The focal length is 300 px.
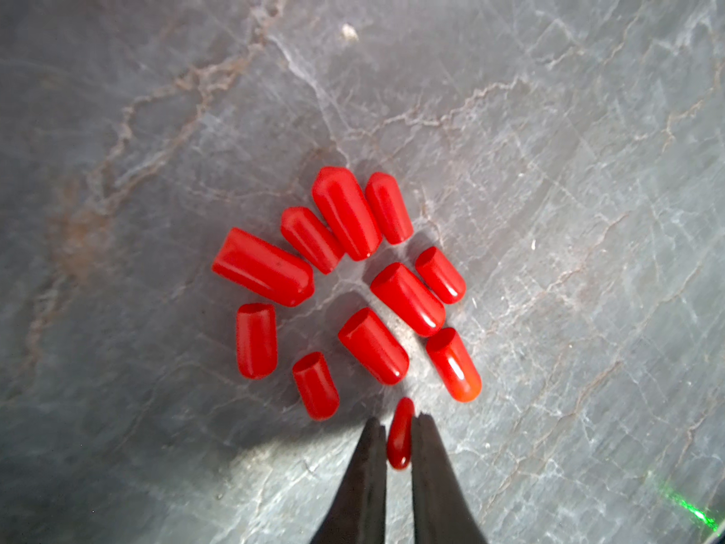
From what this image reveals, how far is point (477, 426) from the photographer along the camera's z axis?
4.49 inches

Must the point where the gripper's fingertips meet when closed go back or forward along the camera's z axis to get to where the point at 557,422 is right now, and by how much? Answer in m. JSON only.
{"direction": "forward", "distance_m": 0.029}

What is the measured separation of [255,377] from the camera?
8.3cm

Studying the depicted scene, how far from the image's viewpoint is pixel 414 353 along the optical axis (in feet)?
0.328

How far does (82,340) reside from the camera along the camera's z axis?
7.8cm

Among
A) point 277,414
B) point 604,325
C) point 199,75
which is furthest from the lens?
point 604,325

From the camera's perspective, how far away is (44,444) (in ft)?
0.265

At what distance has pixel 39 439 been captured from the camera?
8.0 centimetres

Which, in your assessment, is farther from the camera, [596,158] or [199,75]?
[596,158]

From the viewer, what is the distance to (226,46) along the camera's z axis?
2.80 inches

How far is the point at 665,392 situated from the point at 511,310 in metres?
0.117

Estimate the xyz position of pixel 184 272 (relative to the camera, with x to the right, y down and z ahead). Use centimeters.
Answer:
(-4.3, 0.0, 7.9)

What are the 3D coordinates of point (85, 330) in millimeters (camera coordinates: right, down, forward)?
(-63, 12, 77)

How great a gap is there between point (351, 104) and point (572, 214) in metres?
0.086

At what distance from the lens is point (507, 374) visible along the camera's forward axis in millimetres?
112

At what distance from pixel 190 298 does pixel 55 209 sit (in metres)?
0.031

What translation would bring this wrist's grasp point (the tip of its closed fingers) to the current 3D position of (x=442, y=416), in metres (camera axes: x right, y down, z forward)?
(0.019, 0.001, 0.013)

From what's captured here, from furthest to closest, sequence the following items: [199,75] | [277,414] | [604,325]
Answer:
[604,325] → [277,414] → [199,75]

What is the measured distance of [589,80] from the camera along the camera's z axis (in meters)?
0.094

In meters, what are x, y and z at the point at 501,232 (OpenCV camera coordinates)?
(0.047, -0.013, 0.098)

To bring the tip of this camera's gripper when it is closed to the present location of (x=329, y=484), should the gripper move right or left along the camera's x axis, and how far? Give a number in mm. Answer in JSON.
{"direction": "left", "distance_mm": 21}

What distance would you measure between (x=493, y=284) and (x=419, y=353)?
1.34 inches

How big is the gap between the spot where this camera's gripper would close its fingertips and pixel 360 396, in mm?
15

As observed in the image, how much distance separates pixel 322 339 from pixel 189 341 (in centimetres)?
3.3

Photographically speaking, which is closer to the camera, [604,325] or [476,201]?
[476,201]

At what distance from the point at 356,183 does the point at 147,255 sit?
0.052 m
